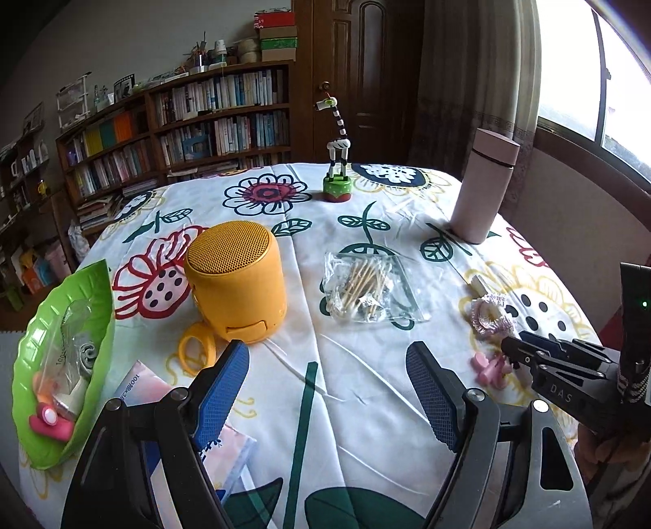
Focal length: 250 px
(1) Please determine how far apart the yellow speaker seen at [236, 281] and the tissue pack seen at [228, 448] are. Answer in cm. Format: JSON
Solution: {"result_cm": 9.8}
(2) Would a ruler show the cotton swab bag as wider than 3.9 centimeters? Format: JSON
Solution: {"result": true}
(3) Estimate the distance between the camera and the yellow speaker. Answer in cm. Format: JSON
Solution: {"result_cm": 14.5}
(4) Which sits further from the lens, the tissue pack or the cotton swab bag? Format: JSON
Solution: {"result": "cotton swab bag"}
